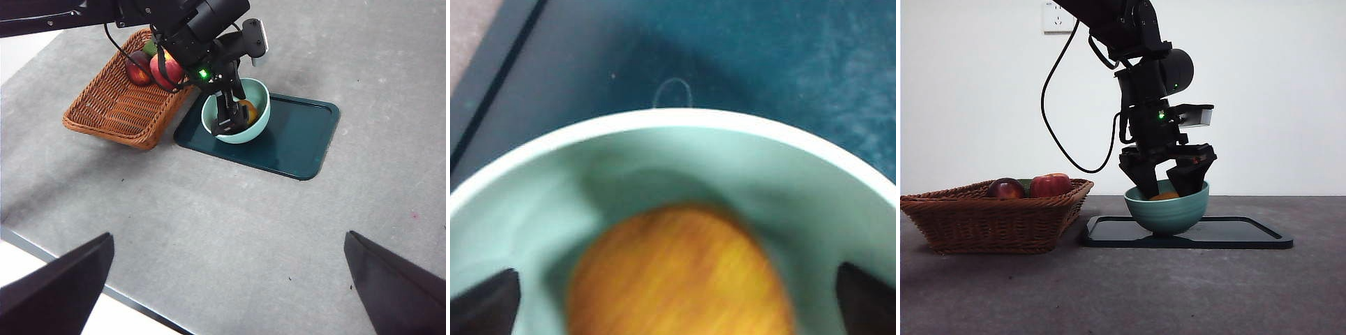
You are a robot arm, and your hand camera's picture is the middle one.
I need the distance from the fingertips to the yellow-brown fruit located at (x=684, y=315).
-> 0.016 meters
